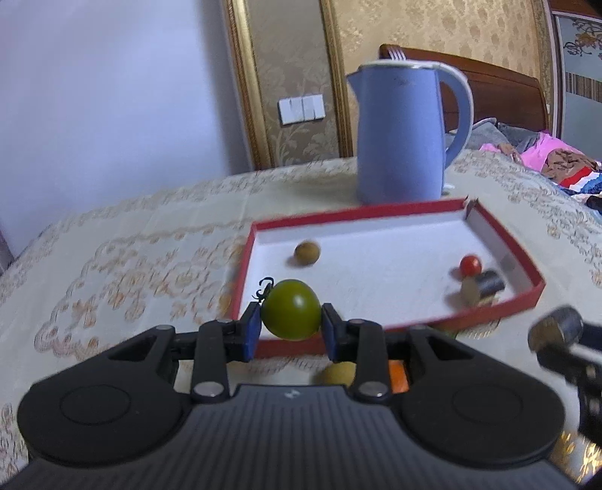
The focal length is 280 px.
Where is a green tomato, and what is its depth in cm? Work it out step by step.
Position in the image: (292, 315)
Opposite edges: (285, 340), (289, 278)
Apparent size = sqrt((289 - 285)^2 + (340 - 278)^2) = 62 px
Physical size ≈ 3.1 cm
Distance = focal length * physical size / apparent size = 280 * 3.1 / 62 = 14.0 cm
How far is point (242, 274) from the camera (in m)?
0.287
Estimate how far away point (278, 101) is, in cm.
91.5
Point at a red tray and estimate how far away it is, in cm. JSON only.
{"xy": [500, 236], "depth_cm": 28.4}
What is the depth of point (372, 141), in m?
0.390
